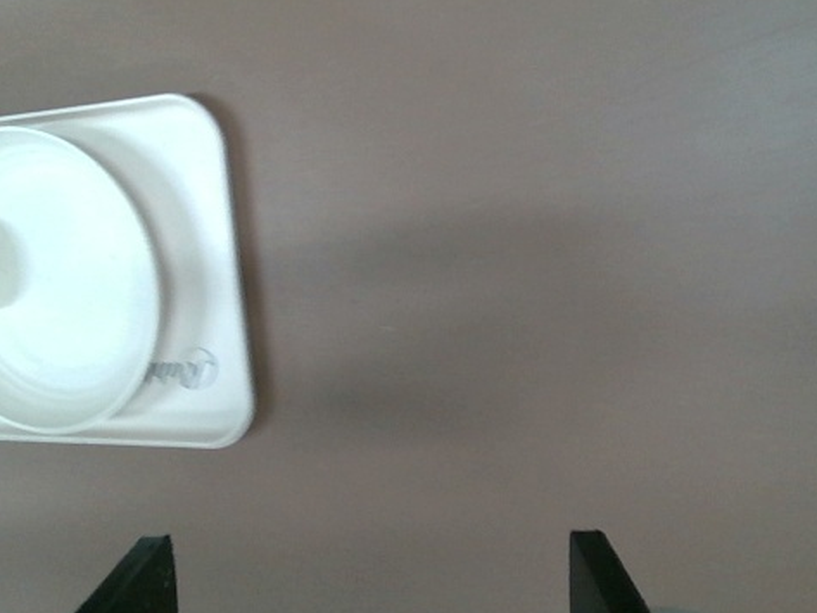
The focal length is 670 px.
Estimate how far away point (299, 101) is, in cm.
38.4
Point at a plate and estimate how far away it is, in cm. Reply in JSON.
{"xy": [57, 349], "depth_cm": 45.5}
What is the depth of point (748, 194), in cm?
33.0
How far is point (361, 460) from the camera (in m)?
0.415
